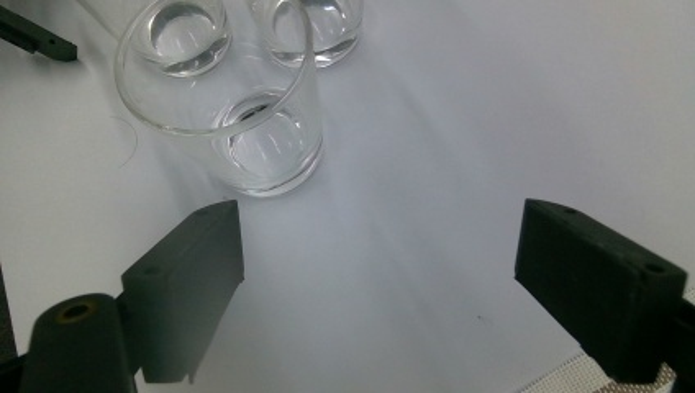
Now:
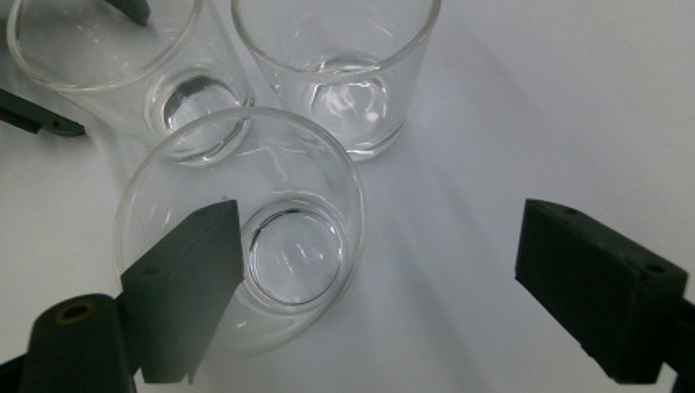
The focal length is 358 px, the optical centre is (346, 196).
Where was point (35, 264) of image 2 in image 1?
[36, 166]
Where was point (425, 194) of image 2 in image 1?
[381, 92]
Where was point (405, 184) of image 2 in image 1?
[364, 85]
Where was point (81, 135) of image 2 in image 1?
[73, 60]
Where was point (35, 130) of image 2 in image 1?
[32, 48]
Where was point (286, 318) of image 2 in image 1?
[263, 195]
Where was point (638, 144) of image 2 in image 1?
[556, 48]
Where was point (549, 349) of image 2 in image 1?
[486, 205]
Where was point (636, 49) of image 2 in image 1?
out of view
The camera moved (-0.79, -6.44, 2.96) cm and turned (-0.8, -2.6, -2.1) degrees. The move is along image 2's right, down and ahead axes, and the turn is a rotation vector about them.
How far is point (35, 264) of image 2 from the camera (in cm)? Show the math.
Match in image 1: (36, 166)
Lens distortion: small
Corrected for the turn = (36, 166) rotated by (0.8, 2.6, 2.1) degrees = (64, 152)
Disparity in y = 152 − 264 = -112 px
Pixels from centre = 152 − 196 = -44 px
Depth = (focal length × move down − pixels from centre × move ahead) ÷ disparity = (358 × (-6.44) − (-44) × 2.96) ÷ (-112) = (-2305.52 − (-130.24)) ÷ (-112) = -2175.28 ÷ (-112) = 19.4 cm
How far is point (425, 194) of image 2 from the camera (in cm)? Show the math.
Match in image 1: (381, 92)
Lens distortion: small
Corrected for the turn = (381, 92) rotated by (0.8, 2.6, 2.1) degrees = (402, 88)
Disparity in y = 88 − 194 = -106 px
Pixels from centre = 88 − 196 = -108 px
Depth = (focal length × move down − pixels from centre × move ahead) ÷ disparity = (358 × (-6.44) − (-108) × 2.96) ÷ (-106) = (-2305.52 − (-319.68)) ÷ (-106) = -1985.84 ÷ (-106) = 18.7 cm
